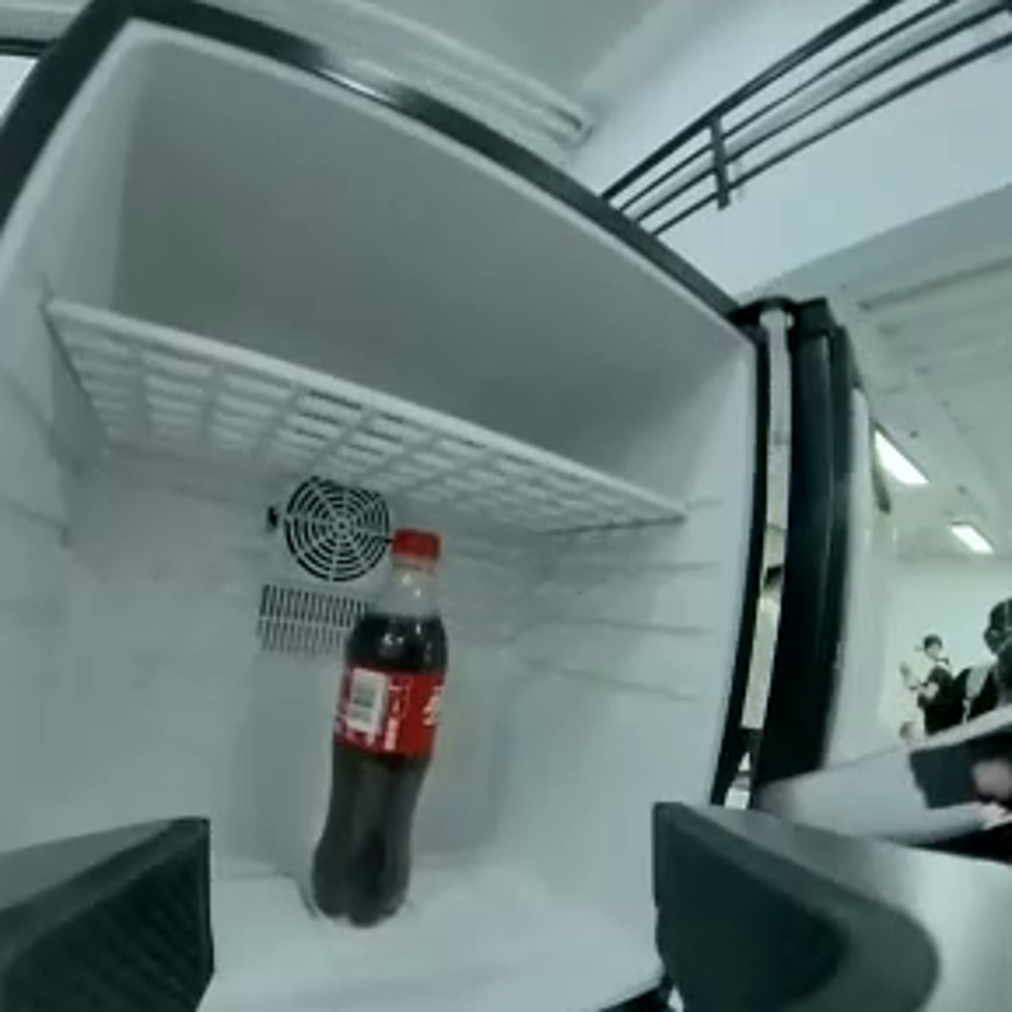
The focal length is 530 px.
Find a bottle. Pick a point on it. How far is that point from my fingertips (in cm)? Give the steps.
Where the fingertips would meet: at (480, 819), depth: about 11.0 cm
Bottle: at (393, 656), depth: about 30.2 cm
Forward = object depth - fingertip depth = 30.2 - 11.0 = 19.2 cm
Right of the fingertips: about -3.7 cm
Down from the fingertips: about -0.7 cm
Total distance = sqrt(forward^2 + right^2 + down^2) = sqrt(19.2^2 + (-3.7)^2 + (-0.7)^2) = 19.6 cm
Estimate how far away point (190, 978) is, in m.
0.068
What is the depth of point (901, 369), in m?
2.317
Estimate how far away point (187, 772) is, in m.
0.342
